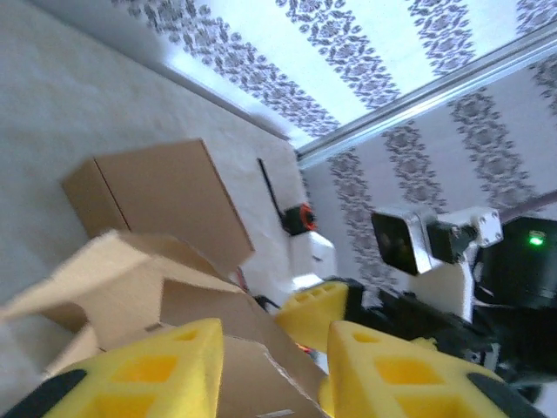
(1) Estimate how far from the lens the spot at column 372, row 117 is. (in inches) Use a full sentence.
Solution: Relative to the camera, the spot at column 372, row 117 sits at a depth of 28.4 inches.
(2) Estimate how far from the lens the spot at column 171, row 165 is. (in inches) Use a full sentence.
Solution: Relative to the camera, the spot at column 171, row 165 sits at a depth of 13.6 inches.
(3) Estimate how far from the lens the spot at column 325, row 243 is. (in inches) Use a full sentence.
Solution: Relative to the camera, the spot at column 325, row 243 sits at a depth of 24.2 inches.
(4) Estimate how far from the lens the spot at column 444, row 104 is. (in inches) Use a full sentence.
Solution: Relative to the camera, the spot at column 444, row 104 sits at a depth of 26.3 inches.
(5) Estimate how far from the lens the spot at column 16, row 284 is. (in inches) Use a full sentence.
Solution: Relative to the camera, the spot at column 16, row 284 sits at a depth of 9.7 inches.
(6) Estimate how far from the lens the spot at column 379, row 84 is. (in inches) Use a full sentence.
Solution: Relative to the camera, the spot at column 379, row 84 sits at a depth of 25.0 inches.
